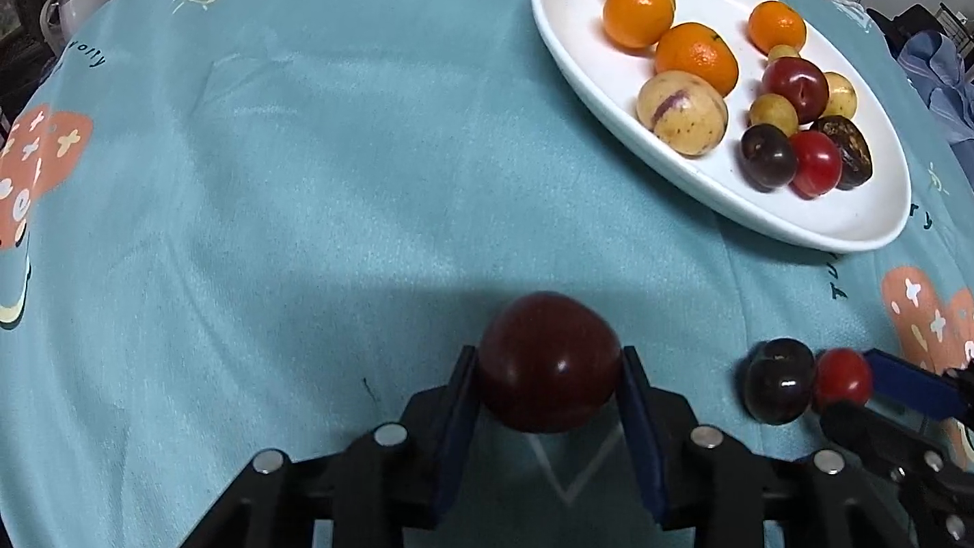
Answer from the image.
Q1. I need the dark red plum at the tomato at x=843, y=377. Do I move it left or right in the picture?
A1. right

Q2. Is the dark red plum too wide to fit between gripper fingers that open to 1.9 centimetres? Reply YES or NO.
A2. YES

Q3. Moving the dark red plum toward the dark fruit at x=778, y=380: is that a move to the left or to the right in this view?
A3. right

